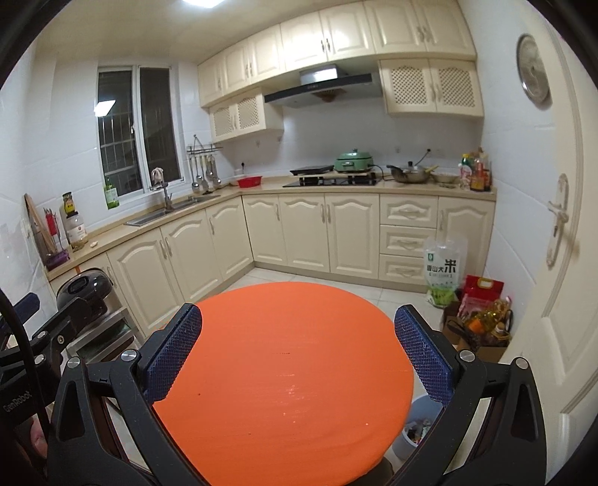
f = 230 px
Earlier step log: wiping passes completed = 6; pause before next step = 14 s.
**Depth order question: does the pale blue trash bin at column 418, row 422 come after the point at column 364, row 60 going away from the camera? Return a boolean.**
False

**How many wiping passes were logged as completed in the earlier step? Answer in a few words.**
6 passes

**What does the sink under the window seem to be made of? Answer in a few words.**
Shiny metal, likely stainless steel

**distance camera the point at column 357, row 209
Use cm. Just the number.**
153

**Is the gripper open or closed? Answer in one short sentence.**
The gripper is open, with a wide gap between its two jaws.

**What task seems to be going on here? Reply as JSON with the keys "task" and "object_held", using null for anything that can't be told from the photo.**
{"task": null, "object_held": null}

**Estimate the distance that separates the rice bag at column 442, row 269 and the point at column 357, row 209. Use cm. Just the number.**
71

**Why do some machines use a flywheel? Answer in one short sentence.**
A flywheel stores rotational energy and helps keep the machine's speed steady.

